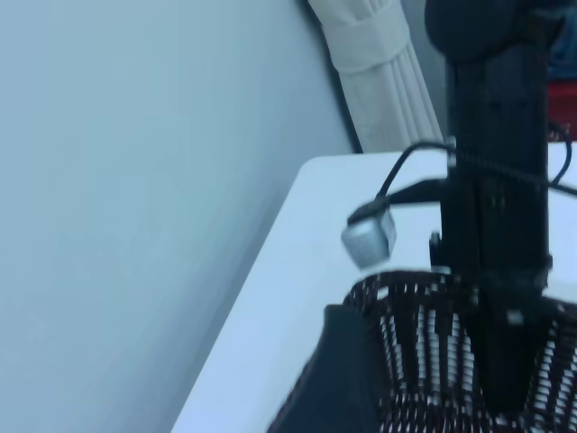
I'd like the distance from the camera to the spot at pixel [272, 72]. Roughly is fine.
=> About 1020mm from the camera.
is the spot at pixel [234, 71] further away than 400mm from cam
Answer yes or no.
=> yes
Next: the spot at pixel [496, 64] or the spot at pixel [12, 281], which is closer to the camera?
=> The spot at pixel [496, 64] sits closer.
